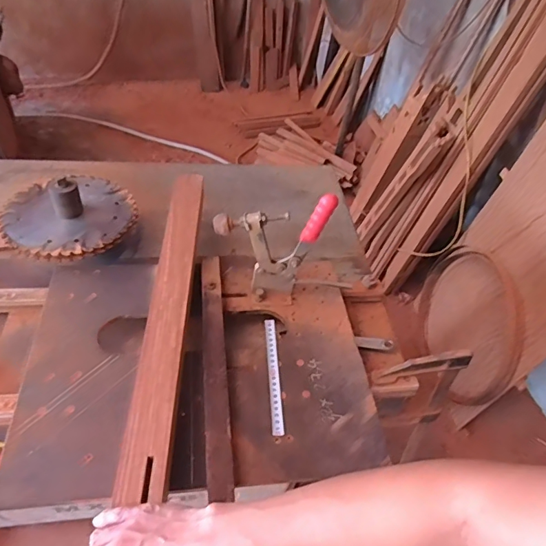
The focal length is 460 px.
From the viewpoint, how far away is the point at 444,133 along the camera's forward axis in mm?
1628

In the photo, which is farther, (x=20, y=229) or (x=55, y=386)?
(x=20, y=229)

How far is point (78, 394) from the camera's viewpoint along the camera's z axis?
64.3 centimetres

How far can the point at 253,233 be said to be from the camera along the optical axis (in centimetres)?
65.3

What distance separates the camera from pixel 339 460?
1.975ft

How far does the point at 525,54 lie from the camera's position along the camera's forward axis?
4.323 feet

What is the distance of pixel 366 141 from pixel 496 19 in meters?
1.122

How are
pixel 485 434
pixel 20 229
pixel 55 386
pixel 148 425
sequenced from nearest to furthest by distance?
1. pixel 148 425
2. pixel 55 386
3. pixel 20 229
4. pixel 485 434

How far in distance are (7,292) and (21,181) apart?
385mm

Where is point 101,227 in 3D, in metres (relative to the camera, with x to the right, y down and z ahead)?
(-0.314, -0.083, 0.835)

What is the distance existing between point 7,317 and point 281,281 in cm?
46.6

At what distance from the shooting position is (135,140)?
2560mm

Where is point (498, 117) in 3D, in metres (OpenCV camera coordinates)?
(0.711, -0.491, 1.436)

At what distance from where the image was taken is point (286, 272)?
747mm

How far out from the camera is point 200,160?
2.532 m

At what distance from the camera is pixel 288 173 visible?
1155 millimetres

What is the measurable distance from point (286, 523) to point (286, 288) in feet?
1.400

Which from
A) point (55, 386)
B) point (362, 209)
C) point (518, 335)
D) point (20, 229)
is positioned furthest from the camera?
point (362, 209)

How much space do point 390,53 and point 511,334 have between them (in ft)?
5.519

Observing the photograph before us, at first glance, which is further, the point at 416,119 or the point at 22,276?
the point at 416,119

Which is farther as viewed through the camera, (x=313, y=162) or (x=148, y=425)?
(x=313, y=162)

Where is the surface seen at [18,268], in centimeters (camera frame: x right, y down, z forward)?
(-47.7, -0.9, 85.8)

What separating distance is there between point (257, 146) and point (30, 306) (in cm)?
190.9
